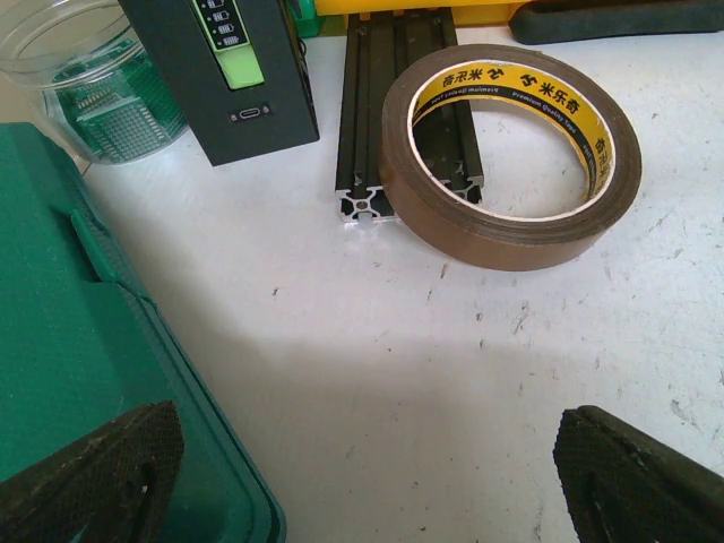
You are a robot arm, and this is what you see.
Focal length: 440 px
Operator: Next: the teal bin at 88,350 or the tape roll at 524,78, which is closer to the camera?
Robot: the teal bin
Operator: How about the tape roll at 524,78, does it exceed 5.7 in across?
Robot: no
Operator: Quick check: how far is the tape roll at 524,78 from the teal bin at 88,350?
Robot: 19 cm
